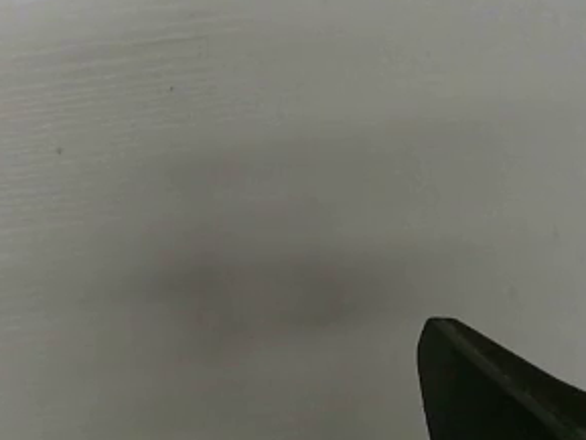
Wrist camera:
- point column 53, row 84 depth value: 24.3 centimetres
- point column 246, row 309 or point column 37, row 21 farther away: point column 246, row 309
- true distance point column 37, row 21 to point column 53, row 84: 1.9 centimetres
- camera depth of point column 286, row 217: 27.0 centimetres
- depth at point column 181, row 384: 28.5 centimetres
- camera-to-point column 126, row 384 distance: 28.1 centimetres
